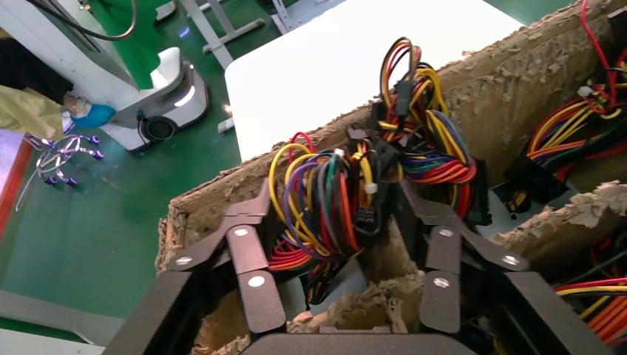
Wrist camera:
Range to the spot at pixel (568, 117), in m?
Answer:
Around 0.20 m.
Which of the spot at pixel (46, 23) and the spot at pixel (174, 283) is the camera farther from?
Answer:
Looks like the spot at pixel (46, 23).
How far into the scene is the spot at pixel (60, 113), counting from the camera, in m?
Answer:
That's 1.69 m.
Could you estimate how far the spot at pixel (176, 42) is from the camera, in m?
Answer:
Around 2.87 m.
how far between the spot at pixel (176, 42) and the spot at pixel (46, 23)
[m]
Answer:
About 1.56 m.
